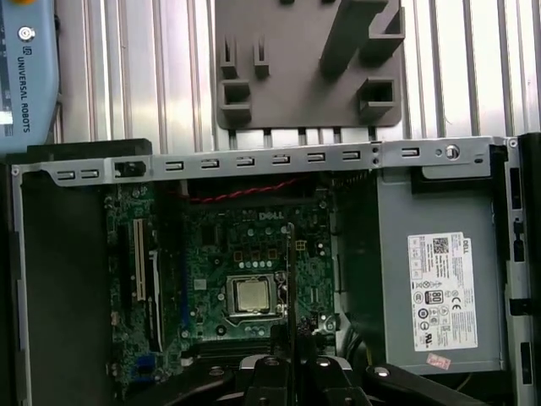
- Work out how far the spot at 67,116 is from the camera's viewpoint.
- Approximately 38cm.
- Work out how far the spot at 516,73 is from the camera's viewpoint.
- Approximately 38cm.
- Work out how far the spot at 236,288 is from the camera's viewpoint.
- Approximately 36cm.
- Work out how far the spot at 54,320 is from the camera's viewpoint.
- Approximately 27cm.
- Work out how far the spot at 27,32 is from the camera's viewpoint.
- Approximately 35cm.
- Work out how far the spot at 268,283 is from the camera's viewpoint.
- Approximately 36cm.
